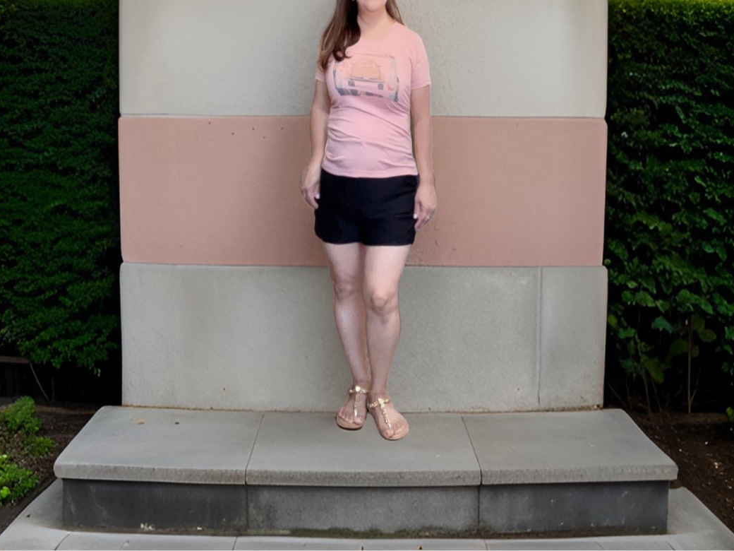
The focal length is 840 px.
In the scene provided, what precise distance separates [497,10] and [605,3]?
0.55 m

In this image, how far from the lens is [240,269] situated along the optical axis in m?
4.39

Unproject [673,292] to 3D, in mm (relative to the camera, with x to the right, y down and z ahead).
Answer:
(1663, 94, 4577)

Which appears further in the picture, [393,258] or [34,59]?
[34,59]

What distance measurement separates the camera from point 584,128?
4.30 m

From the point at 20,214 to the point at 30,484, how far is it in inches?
58.2

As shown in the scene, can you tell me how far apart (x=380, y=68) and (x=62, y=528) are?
2.45 m

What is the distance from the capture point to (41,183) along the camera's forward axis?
459 centimetres

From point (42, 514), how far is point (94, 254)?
4.73 ft

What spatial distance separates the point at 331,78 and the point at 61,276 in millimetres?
1950

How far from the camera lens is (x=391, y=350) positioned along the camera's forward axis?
13.0ft

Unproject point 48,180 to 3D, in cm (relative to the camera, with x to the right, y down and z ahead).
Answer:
(-173, -51, 457)

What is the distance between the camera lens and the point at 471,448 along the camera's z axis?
387 centimetres

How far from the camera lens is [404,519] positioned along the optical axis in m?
3.65

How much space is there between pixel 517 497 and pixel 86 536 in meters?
1.86

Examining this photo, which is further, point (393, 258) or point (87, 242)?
point (87, 242)

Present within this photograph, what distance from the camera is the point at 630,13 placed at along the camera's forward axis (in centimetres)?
444

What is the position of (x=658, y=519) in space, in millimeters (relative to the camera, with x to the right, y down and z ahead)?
(1277, 1070, 3702)

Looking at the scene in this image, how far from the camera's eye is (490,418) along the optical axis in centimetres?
430

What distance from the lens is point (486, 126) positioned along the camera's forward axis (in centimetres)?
428

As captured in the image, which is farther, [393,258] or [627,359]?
[627,359]
